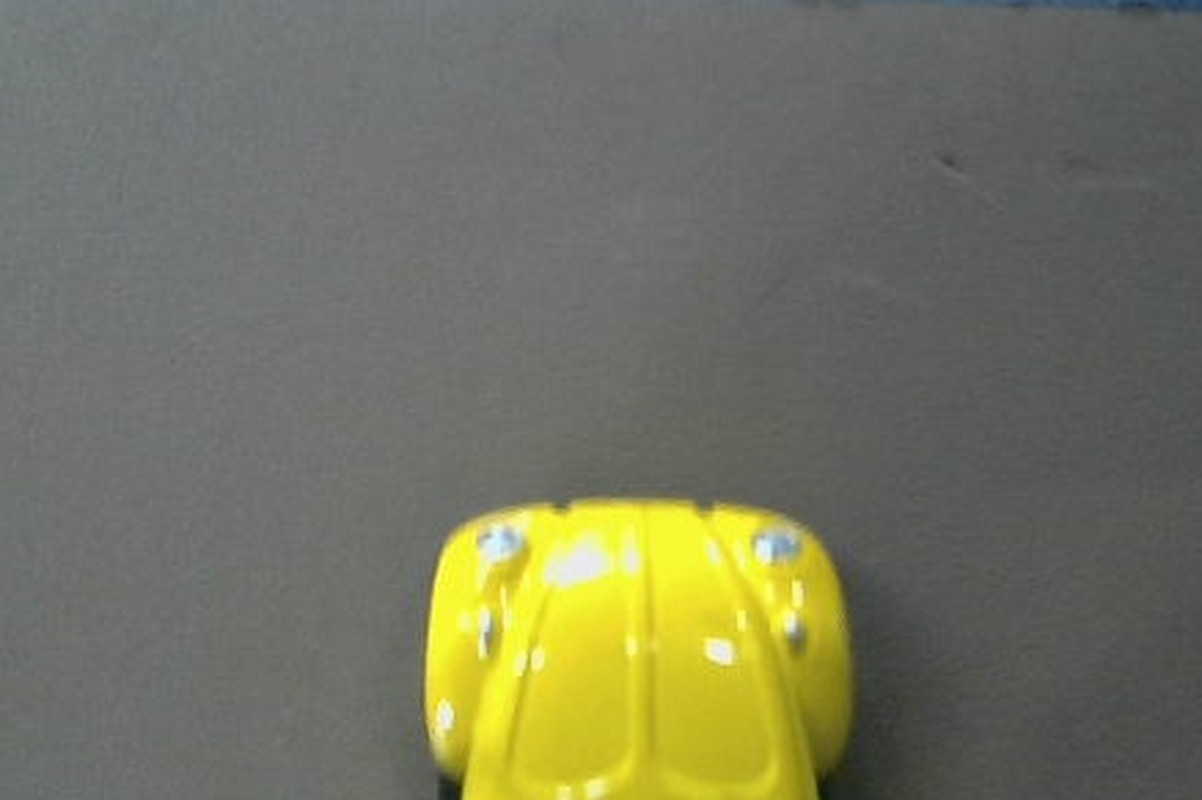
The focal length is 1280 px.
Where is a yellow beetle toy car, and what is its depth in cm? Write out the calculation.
Position in the image: (636, 658)
Endpoints: (427, 709), (851, 709)
Apparent size = 851 − 427 = 424 px
Real size ≈ 4.6 cm
Distance from the camera = focal length × real size ÷ apparent size = 1280 × 4.6 ÷ 424 = 13.9 cm
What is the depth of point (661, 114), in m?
0.175
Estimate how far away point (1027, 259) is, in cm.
17.1
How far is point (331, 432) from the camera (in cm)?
16.8
